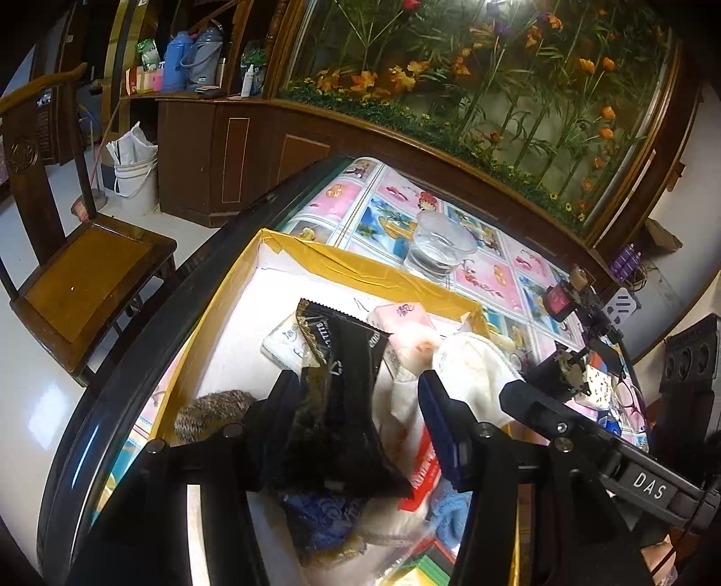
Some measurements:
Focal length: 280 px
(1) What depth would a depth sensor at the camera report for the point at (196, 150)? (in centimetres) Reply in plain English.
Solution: It's roughly 105.2 cm from the lens.
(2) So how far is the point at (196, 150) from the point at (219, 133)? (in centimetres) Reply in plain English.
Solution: My estimate is 15.8 cm.
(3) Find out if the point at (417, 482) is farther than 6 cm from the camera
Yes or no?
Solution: yes
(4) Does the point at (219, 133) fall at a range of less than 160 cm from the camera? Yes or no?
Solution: yes
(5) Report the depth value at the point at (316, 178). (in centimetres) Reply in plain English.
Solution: It's roughly 43.0 cm from the lens.
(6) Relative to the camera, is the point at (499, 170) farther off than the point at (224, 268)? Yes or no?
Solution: yes
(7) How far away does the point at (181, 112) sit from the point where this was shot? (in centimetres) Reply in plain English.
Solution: Approximately 90.0 cm.
